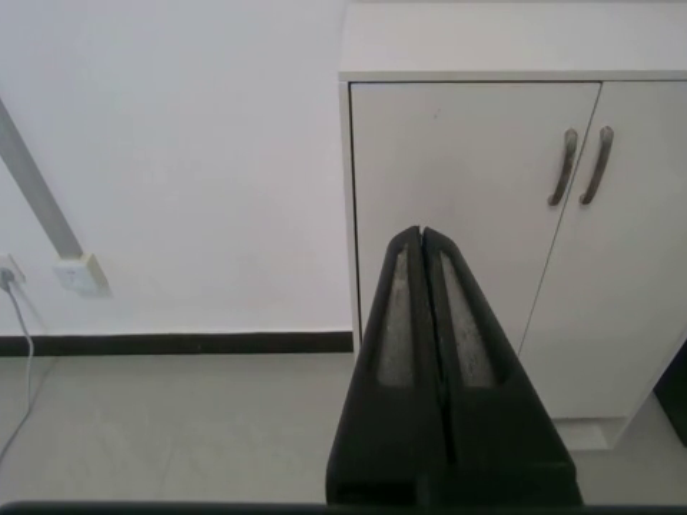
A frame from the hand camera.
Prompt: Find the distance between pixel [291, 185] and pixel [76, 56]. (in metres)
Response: 0.38

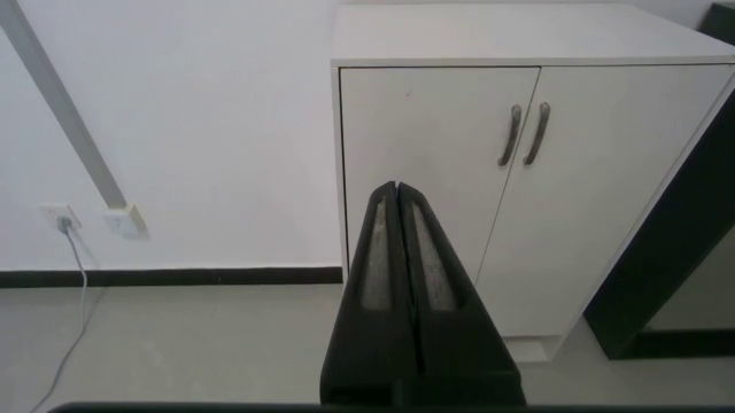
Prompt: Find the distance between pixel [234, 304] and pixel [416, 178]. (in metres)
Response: 0.79

